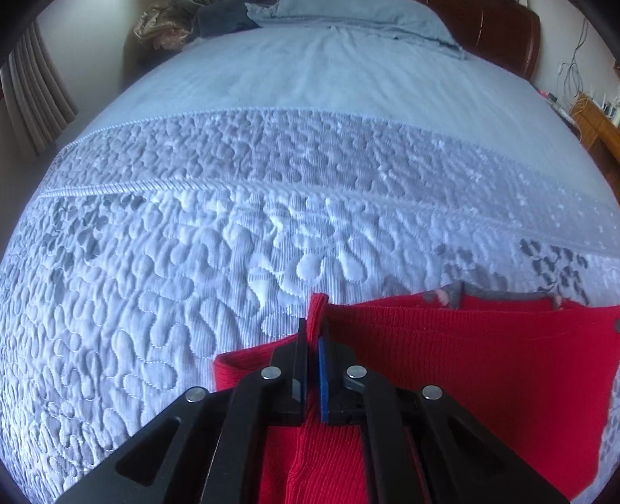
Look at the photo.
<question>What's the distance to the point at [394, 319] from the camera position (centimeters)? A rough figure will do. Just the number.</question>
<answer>14</answer>
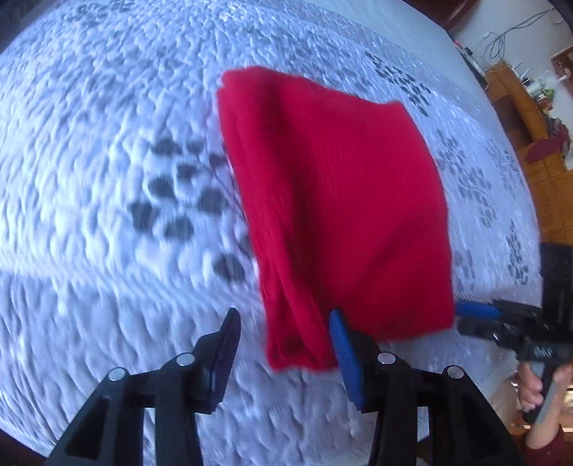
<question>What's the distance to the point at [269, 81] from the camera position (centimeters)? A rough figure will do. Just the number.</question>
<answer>19</answer>
